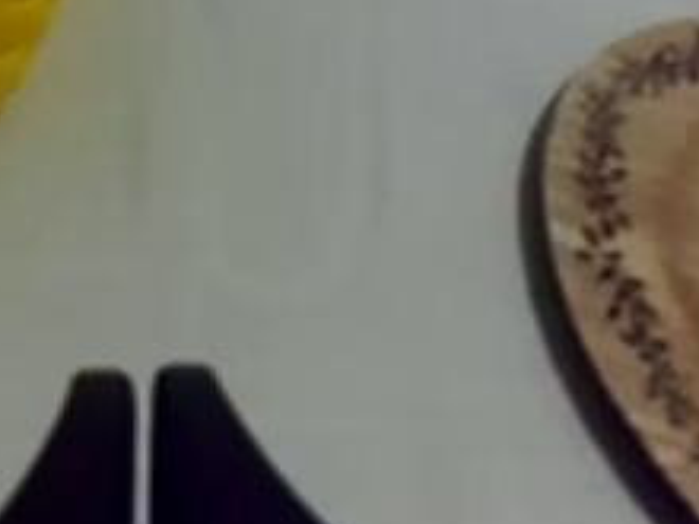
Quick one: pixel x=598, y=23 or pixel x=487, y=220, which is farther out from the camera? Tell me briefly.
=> Pixel x=598, y=23, it's more distant.
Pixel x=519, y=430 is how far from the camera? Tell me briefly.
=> Around 37 cm.
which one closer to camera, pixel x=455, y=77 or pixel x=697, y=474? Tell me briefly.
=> Pixel x=697, y=474 is the nearer one.
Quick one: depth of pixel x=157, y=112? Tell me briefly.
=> The camera is 42 cm from pixel x=157, y=112.
